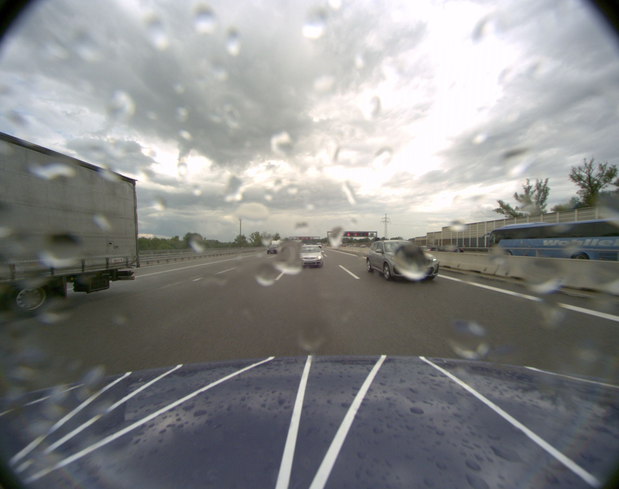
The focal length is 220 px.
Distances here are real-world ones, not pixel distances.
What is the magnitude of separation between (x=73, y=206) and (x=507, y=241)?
106 ft

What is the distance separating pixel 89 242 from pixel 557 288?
13604 mm

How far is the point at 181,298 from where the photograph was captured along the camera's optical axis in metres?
7.05

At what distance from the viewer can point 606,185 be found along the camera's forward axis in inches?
1435

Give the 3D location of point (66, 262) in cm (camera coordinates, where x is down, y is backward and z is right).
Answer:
(40, -557, -627)

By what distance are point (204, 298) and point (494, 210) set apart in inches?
2887

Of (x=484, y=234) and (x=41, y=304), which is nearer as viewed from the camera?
(x=41, y=304)

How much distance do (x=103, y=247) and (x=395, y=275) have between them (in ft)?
36.8

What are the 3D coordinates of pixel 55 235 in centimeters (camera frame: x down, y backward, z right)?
(-28, -537, -630)

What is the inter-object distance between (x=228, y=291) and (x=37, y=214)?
501 cm

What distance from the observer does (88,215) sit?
244 inches

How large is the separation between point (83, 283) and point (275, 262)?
14.8 meters

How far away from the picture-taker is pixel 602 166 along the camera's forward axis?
37194 millimetres

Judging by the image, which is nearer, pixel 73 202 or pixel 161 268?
pixel 73 202

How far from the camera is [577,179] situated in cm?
3833

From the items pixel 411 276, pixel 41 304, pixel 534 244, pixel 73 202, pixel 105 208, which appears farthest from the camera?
pixel 534 244

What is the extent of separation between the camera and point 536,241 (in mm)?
20089

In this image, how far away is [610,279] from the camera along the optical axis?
5345 millimetres

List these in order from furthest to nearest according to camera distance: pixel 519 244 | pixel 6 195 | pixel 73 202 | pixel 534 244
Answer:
pixel 519 244 > pixel 534 244 > pixel 73 202 > pixel 6 195

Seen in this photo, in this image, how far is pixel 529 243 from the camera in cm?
2084

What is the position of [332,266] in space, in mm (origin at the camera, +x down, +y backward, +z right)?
(1387, -15334, 1537)

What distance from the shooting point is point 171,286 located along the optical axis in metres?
9.26

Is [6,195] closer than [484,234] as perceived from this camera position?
Yes
